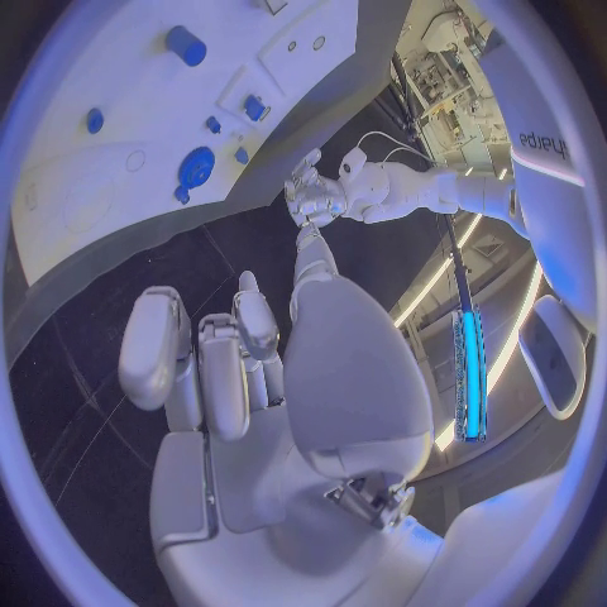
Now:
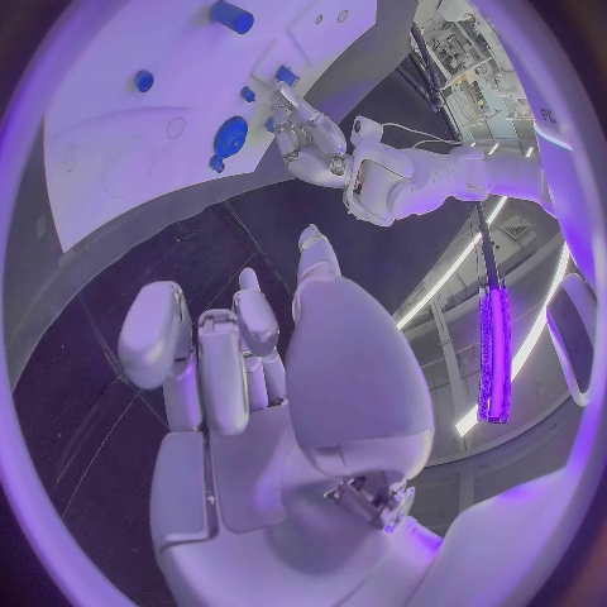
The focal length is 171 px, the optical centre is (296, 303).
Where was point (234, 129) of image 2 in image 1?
[199, 160]
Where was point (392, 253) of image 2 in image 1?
[366, 278]
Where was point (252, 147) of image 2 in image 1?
[221, 177]
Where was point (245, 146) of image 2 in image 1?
[213, 176]
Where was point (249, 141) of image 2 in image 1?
[217, 171]
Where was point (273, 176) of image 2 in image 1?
[246, 203]
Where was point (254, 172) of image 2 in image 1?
[225, 201]
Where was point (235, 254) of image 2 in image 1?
[208, 279]
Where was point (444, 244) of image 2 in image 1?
[417, 267]
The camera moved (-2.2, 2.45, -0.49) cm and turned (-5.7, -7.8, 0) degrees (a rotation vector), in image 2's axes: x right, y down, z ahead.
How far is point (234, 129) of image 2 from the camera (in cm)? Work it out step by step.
Same point in image 1: (199, 160)
Lens distortion: too large to triangulate
Depth by eye ≈ 19.1 cm
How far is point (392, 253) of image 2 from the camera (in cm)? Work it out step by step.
Same point in image 1: (366, 278)
Lens distortion: too large to triangulate
Depth by eye ≈ 106.0 cm
